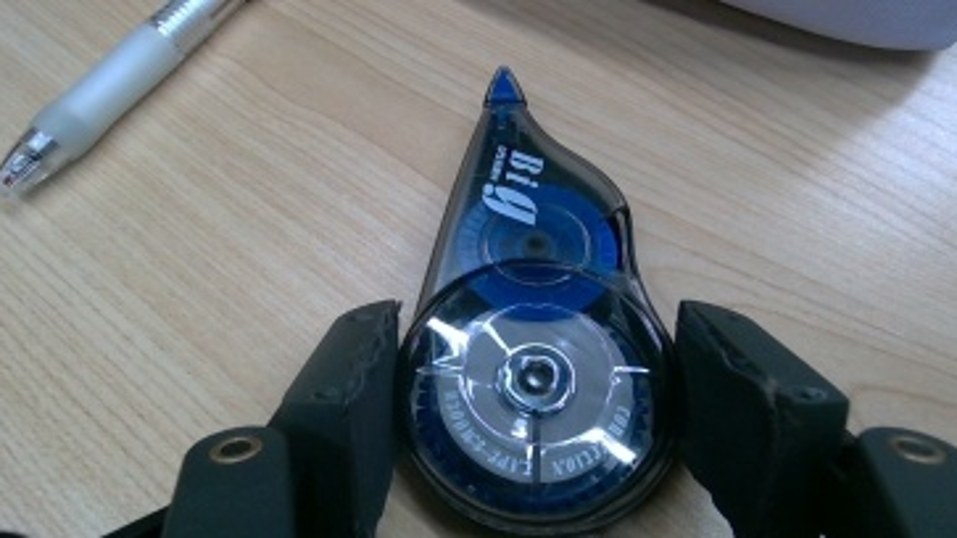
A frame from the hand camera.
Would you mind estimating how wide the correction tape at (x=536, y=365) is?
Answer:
4.1 centimetres or so.
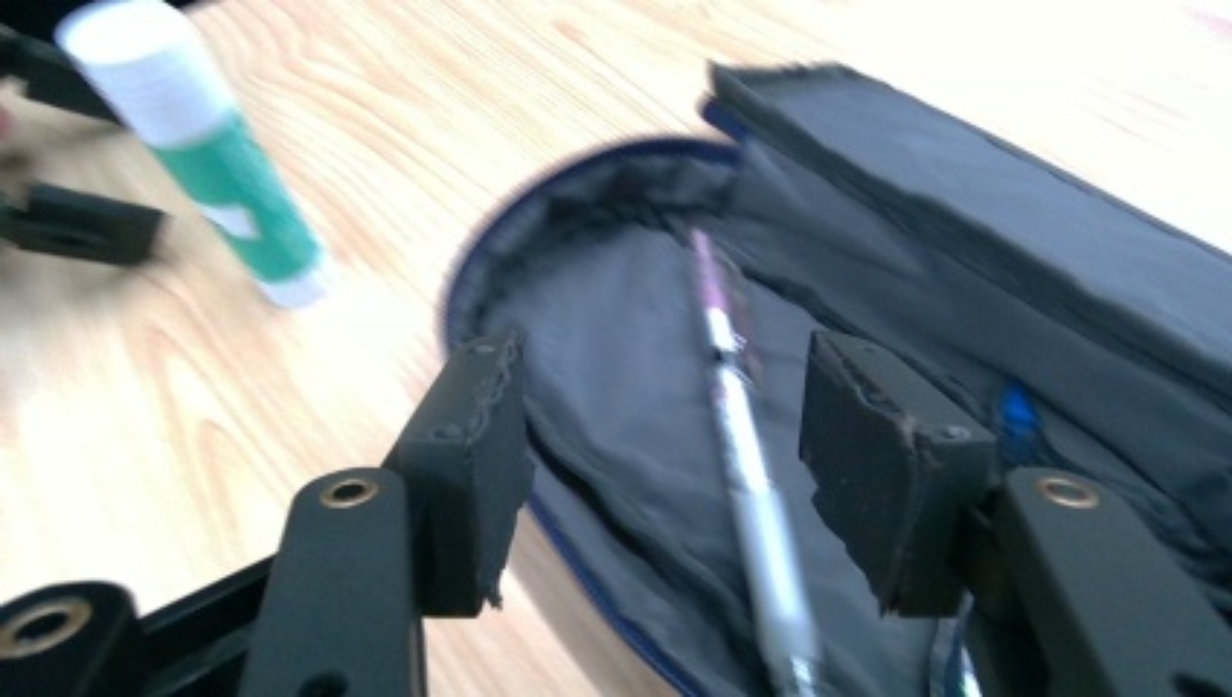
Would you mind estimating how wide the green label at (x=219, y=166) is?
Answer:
2.2 centimetres or so.
